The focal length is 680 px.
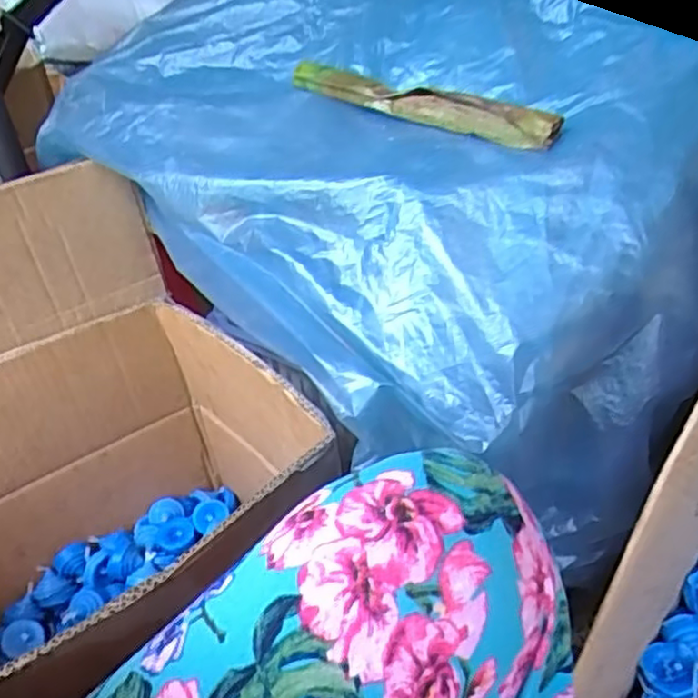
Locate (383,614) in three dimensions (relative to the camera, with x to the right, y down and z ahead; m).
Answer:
(0.011, 0.084, 0.216)

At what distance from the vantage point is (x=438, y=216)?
0.366 meters

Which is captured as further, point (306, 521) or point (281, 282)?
point (281, 282)

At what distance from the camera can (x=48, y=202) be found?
1.762 feet

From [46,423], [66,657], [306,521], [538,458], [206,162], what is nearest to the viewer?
[306,521]

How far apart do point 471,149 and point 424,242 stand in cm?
6.8

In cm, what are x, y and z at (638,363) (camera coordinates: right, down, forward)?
(16.2, 0.8, 38.2)

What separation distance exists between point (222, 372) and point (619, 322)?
332 millimetres

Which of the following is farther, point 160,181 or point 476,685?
point 160,181

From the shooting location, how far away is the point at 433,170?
0.380 metres

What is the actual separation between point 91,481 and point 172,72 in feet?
1.257

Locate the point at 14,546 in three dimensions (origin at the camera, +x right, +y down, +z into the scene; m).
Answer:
(-0.315, 0.186, 0.645)

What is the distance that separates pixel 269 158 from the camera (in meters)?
0.436

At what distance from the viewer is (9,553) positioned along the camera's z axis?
2.112ft

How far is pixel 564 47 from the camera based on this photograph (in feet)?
1.383

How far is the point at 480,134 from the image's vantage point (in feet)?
1.301

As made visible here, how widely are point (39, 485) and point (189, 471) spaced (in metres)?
0.145

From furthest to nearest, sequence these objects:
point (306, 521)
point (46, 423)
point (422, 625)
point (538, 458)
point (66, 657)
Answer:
point (46, 423) → point (538, 458) → point (66, 657) → point (306, 521) → point (422, 625)

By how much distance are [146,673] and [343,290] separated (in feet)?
0.727

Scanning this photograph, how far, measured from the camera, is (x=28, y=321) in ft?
1.874

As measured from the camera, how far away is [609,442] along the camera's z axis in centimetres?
39.8

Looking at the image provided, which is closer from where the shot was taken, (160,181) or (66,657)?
(66,657)

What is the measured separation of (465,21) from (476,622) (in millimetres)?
387
